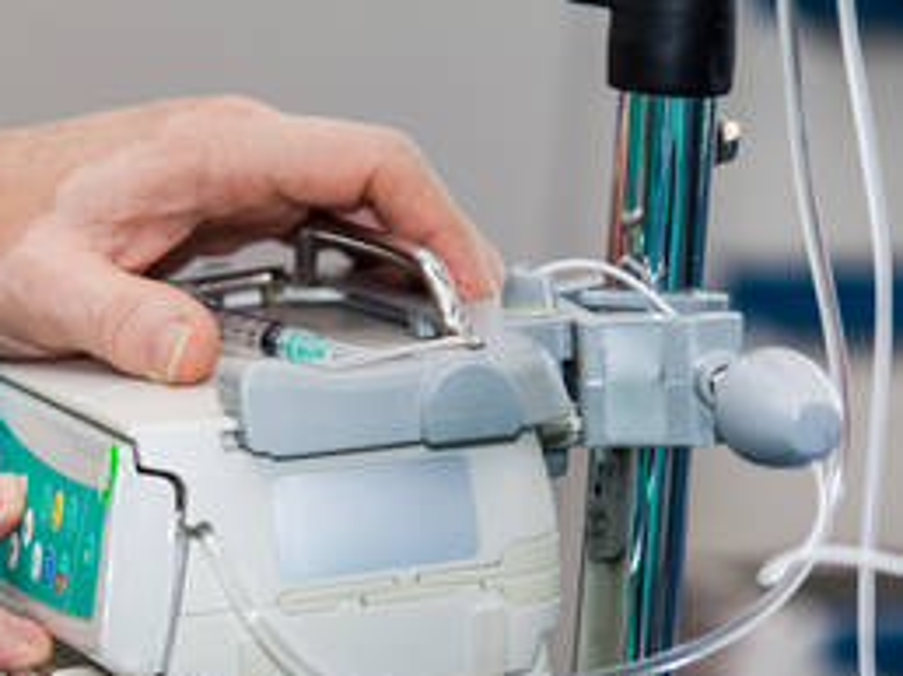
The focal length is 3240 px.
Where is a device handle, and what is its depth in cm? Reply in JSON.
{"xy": [386, 260], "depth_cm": 107.8}
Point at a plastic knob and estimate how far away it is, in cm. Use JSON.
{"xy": [775, 408], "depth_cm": 93.6}
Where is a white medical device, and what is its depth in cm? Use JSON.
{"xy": [281, 618], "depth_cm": 93.3}
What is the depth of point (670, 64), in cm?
97.3
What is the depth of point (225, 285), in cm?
108.2
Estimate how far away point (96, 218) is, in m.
1.11
